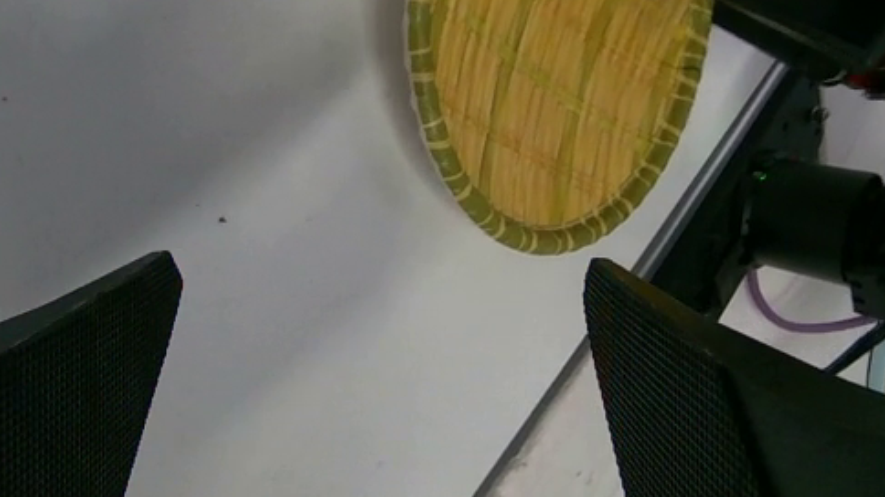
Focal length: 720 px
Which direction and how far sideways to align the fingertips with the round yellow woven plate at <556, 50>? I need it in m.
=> 0.061 m right to line up with the round yellow woven plate at <556, 50>.
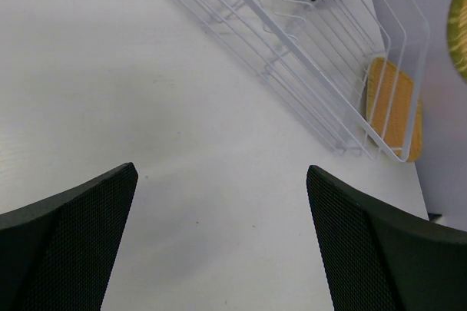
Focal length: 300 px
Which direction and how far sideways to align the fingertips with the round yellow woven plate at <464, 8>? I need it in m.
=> 0.182 m right to line up with the round yellow woven plate at <464, 8>.
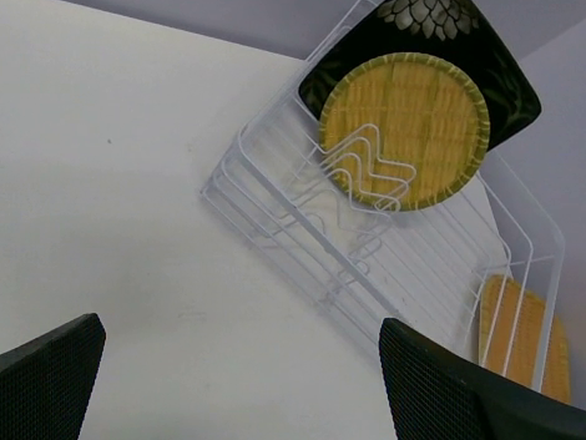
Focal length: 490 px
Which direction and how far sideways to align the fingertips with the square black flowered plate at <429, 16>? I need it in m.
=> 0.166 m right to line up with the square black flowered plate at <429, 16>.
